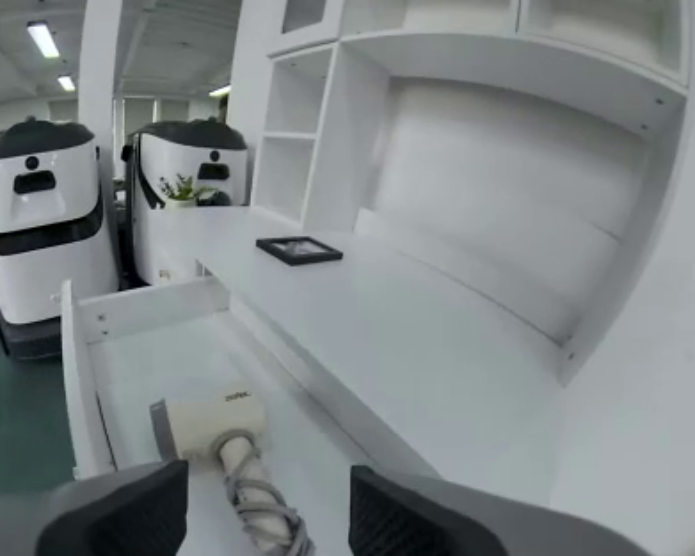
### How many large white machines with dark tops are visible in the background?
Two machines

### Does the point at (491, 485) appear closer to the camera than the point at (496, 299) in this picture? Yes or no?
yes

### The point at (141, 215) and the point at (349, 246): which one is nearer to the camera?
the point at (349, 246)

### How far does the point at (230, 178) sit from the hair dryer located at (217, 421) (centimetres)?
132.0 cm

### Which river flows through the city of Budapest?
The Danube

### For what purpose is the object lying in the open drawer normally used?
Drying hair

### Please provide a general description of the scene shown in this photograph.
The photograph shows a white desk with shelving above it and an open drawer containing a cream-coloured hair dryer with its grey cord wound around the handle. A black frame lies on the desktop, and a small green plant is visible towards the far end. Large white machines with dark tops stand in the background, and the dark jaws of a gripper appear at the bottom of the view.

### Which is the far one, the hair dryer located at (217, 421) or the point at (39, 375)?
the point at (39, 375)

